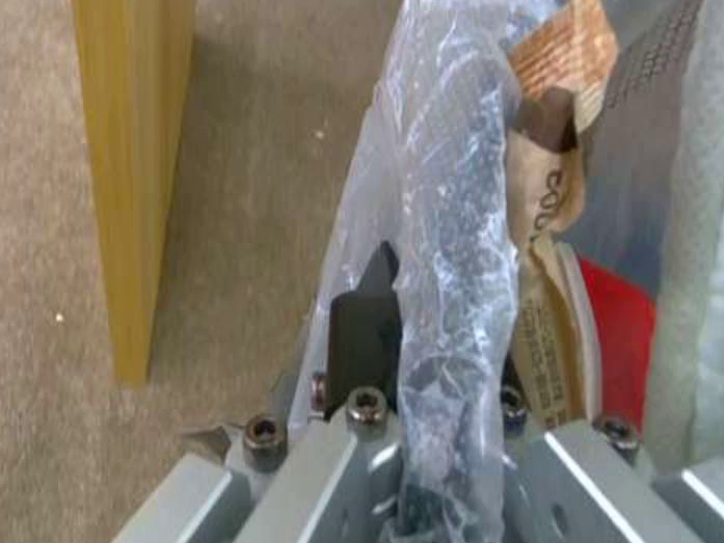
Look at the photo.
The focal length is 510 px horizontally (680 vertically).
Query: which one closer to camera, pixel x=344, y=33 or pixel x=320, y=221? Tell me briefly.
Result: Pixel x=320, y=221 is closest.
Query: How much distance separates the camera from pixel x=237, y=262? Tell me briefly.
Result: Close to 52.0 centimetres.
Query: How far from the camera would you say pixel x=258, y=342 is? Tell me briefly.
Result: It's about 48.7 centimetres away.
